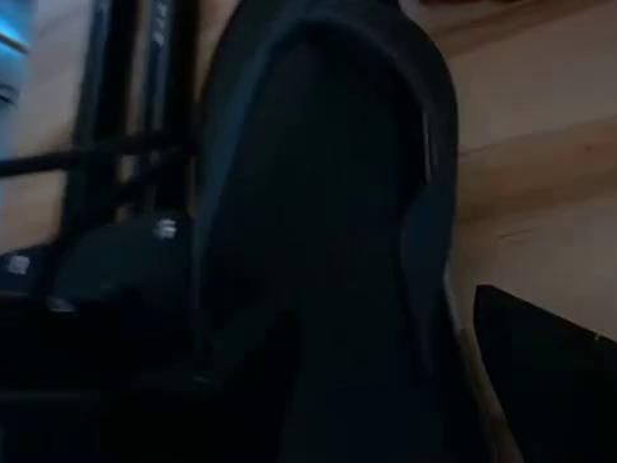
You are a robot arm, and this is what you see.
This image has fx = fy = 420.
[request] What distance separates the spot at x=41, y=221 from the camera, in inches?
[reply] About 10.3 inches.
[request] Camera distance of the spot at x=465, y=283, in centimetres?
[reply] About 13.4 centimetres.
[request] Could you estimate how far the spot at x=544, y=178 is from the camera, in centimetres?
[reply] About 12.9 centimetres.
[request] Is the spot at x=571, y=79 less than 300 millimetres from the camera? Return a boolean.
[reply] True
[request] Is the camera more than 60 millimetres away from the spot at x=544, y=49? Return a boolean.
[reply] True
